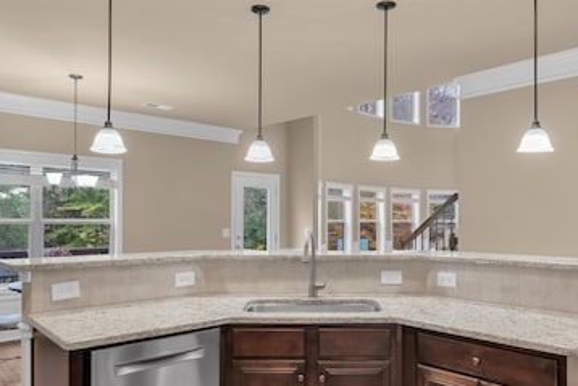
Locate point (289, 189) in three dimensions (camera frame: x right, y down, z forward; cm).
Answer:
(4, -5, 900)

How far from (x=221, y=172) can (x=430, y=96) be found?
5802 millimetres

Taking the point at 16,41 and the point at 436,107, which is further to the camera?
the point at 436,107

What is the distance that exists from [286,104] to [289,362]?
3.90 meters

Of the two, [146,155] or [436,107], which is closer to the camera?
[146,155]

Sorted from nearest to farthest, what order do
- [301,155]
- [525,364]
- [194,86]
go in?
[525,364] < [194,86] < [301,155]

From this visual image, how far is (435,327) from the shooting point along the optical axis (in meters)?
2.28

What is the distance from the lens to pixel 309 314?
8.29ft

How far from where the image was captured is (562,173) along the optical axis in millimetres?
4048

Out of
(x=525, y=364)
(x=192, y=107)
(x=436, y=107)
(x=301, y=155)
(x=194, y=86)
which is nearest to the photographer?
(x=525, y=364)

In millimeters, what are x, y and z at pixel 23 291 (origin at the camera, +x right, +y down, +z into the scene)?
(-1346, 508, 2584)

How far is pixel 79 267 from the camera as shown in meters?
2.71

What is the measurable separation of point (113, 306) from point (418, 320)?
5.52 feet

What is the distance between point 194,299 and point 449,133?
9.25 meters

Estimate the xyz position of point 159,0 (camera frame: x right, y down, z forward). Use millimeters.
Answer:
(-809, -1207, 3221)

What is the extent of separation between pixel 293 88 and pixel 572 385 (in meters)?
3.95

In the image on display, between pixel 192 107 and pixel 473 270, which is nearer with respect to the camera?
pixel 473 270

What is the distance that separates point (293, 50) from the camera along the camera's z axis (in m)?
4.08

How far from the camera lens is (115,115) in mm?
6638

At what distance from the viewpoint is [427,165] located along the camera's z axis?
1059 cm

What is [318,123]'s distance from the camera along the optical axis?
8724mm

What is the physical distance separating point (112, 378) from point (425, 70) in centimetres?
364

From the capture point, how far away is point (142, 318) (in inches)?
96.5
